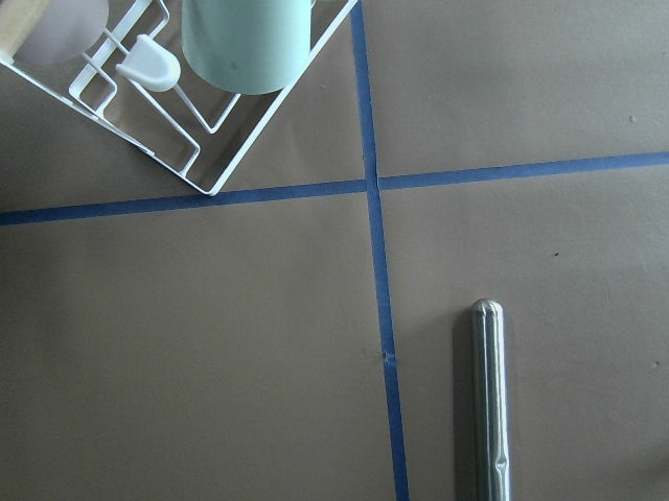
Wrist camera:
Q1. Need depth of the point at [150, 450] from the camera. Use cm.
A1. 36.4 cm

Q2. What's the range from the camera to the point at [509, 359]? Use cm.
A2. 37.1 cm

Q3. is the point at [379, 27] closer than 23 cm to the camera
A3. No

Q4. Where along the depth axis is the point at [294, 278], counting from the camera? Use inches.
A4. 14.5 in

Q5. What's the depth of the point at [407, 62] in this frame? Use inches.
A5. 14.7 in

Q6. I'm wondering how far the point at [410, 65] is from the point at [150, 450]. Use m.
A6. 0.352 m

